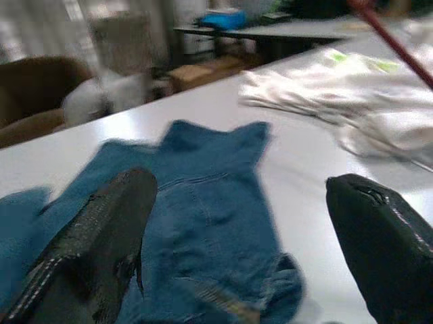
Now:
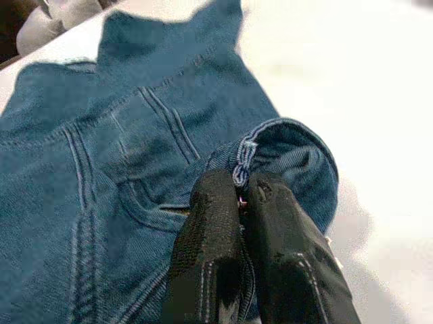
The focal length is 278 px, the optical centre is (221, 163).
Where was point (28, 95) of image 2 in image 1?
[94, 160]
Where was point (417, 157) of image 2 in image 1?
[317, 242]
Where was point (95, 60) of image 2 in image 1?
[139, 144]
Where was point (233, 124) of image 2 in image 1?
[221, 205]
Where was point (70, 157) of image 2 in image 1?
hidden
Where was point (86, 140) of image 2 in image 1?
hidden
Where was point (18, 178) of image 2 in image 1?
hidden
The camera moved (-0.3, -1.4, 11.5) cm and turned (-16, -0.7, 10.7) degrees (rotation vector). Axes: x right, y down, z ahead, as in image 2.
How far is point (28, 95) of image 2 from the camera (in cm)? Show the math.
Same point in image 1: (94, 160)
Lens distortion: small
With the camera's turn undone = (94, 160) rotated by (16, 0.7, -10.7) degrees = (89, 105)
Parallax in x = 89 - 28 = 61 px
Pixels from centre = 89 - 221 = -132 px
Depth = (focal length × move right - pixels from centre × move ahead) / parallax = (278 × (-0.3) - (-132) × 11.5) / 61 = (-83.4 - (-1518)) / 61 = 1434.6 / 61 = 23.5 cm
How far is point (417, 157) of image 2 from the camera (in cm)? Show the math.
Same point in image 1: (317, 242)
Lens distortion: small
With the camera's turn undone = (317, 242) rotated by (16, 0.7, -10.7) degrees = (323, 144)
Parallax in x = 323 - 417 = -94 px
Pixels from centre = 323 - 221 = 102 px
Depth = (focal length × move right - pixels from centre × move ahead) / parallax = (278 × (-0.3) - 102 × 11.5) / (-94) = (-83.4 - 1173) / (-94) = -1256.4 / (-94) = 13.4 cm
